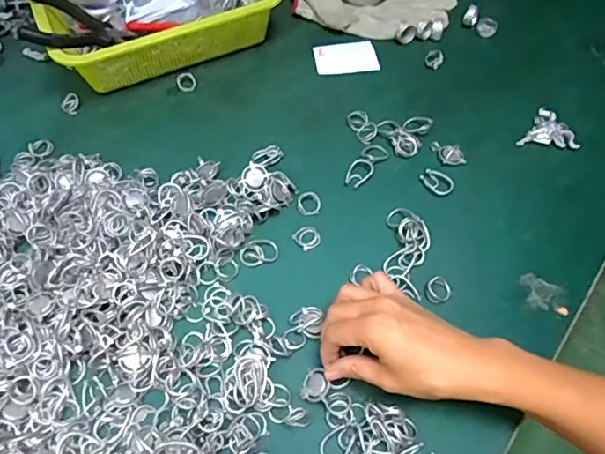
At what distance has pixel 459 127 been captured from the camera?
56.2cm

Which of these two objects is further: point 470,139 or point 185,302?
point 470,139

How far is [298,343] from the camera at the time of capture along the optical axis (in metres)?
0.434

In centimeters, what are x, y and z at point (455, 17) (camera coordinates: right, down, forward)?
(20.3, -27.7, 69.6)

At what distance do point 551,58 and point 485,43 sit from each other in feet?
0.265

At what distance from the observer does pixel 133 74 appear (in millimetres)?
602

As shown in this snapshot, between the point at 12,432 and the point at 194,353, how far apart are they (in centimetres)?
14.4

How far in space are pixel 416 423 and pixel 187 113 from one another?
407 mm

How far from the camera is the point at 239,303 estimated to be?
0.445 meters

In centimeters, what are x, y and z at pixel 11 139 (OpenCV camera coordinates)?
(-32.2, -9.6, 57.6)

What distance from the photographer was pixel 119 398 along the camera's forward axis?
0.405 meters

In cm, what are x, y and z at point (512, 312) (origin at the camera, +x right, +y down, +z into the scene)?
(18.0, 7.3, 44.5)

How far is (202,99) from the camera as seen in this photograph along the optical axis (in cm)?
60.6

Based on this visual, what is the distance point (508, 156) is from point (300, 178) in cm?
21.9

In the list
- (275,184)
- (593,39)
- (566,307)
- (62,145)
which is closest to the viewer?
(566,307)

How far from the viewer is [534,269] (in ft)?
1.564

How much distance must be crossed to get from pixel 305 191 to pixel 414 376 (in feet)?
0.765

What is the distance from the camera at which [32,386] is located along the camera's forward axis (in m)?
0.409

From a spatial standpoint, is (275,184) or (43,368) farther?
(275,184)

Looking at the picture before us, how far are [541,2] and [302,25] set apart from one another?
32.1 cm

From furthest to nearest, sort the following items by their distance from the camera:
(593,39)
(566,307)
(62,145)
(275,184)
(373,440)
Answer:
1. (593,39)
2. (62,145)
3. (275,184)
4. (566,307)
5. (373,440)

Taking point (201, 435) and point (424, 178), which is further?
point (424, 178)

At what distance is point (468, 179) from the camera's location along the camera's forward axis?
52.7 cm
